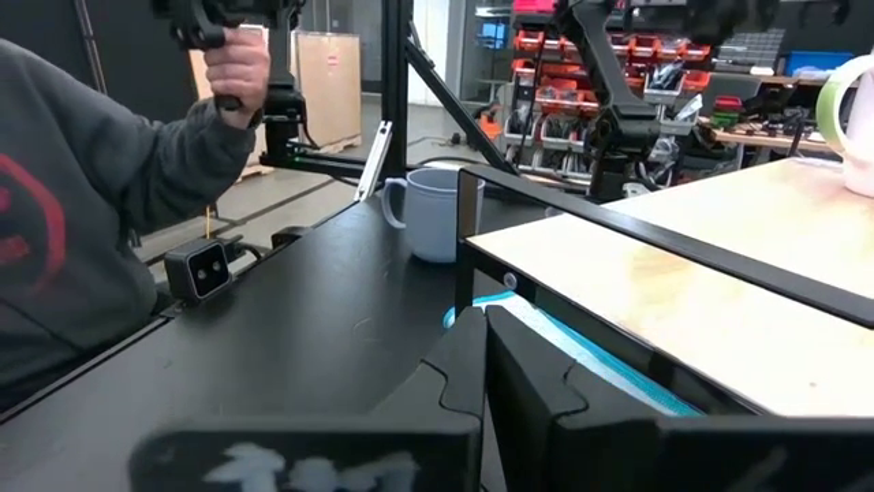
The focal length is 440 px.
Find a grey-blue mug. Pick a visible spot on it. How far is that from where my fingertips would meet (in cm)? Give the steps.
Where the fingertips would meet: at (481, 321), depth ≈ 10.9 cm
Grey-blue mug: at (432, 238), depth ≈ 47.6 cm
Ahead = object depth - fingertip depth = 47.6 - 10.9 = 36.7 cm
Right of the fingertips ≈ -1.8 cm
Down from the fingertips ≈ -2.7 cm
Total distance = √(ahead² + right² + down²) = √(36.7² + (-1.8)² + (-2.7)²) = 36.8 cm
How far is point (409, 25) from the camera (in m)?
0.679
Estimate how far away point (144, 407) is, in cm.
28.9
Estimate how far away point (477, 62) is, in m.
4.798
